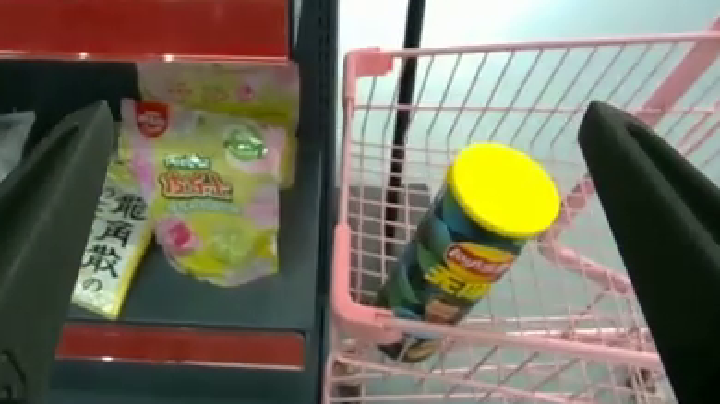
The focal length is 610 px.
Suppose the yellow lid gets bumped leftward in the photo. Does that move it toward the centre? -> Yes.
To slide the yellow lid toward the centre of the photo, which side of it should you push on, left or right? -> Right.
